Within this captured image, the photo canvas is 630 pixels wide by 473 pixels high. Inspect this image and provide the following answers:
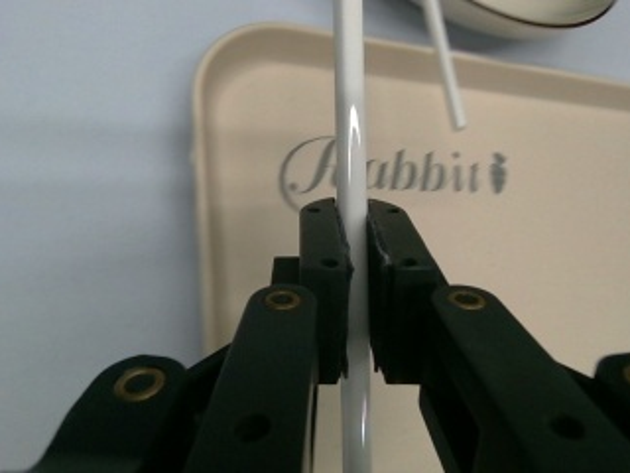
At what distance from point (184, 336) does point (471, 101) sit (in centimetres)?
15.3

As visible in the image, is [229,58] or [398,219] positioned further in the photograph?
[229,58]

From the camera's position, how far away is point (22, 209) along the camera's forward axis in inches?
4.62

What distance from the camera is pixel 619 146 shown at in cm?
21.7

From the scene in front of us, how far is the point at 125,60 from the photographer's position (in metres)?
0.141

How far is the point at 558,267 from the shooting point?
0.583ft

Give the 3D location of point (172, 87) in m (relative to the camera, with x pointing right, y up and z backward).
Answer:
(-0.048, 0.050, -0.144)

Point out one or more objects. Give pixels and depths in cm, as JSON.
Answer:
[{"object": "beige tray", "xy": [593, 257], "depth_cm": 18.7}, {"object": "white chopstick", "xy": [353, 127], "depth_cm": 10.5}]

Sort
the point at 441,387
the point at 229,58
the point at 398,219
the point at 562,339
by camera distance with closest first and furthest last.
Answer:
1. the point at 441,387
2. the point at 398,219
3. the point at 229,58
4. the point at 562,339

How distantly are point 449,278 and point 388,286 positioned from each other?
0.083 m

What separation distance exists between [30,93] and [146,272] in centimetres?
6.4

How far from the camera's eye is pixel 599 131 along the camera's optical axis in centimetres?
21.5

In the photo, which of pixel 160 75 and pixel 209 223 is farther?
pixel 160 75

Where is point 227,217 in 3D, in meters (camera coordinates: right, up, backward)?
(-0.027, 0.006, -0.134)

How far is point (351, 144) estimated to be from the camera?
4.12 inches

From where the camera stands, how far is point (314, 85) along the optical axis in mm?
160

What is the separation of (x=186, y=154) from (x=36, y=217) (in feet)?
0.150

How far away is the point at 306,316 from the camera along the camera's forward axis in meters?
0.069
